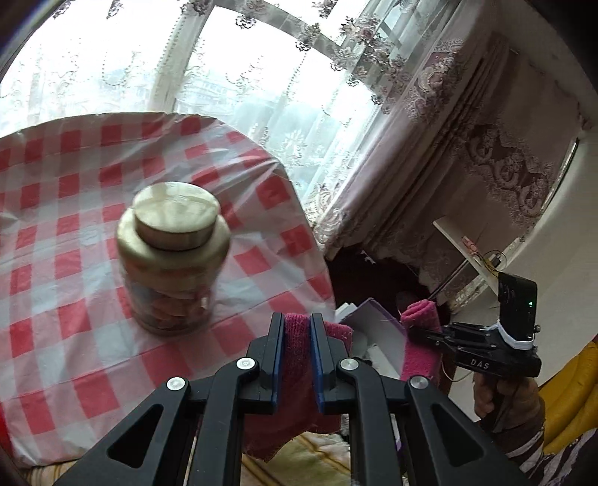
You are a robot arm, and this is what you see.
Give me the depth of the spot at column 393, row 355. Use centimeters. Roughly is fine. I'd estimate 50 cm.
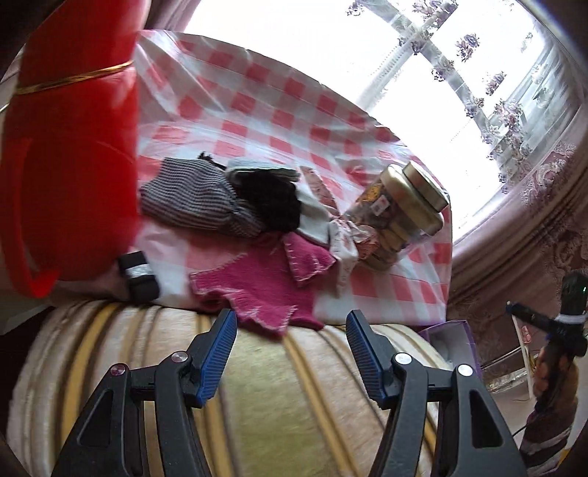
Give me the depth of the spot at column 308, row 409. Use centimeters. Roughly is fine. I'd estimate 11 cm.
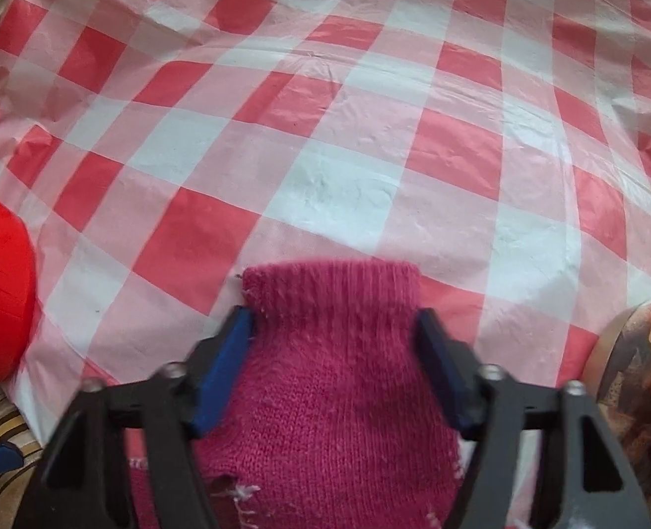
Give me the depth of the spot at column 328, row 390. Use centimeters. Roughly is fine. I'd estimate 12 cm.
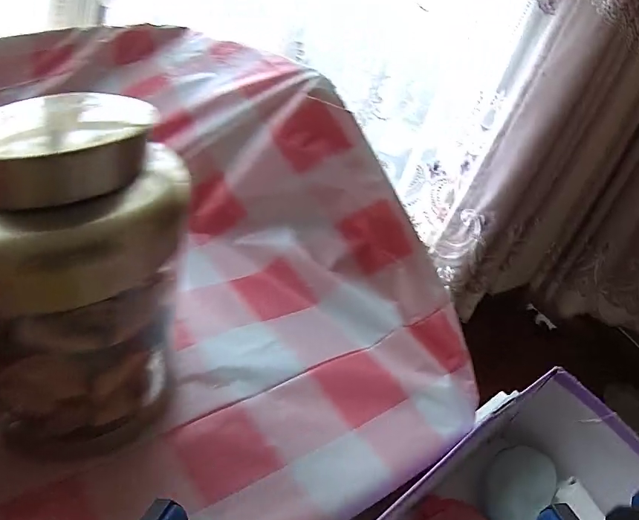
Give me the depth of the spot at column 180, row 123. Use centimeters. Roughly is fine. I'd estimate 43 cm.
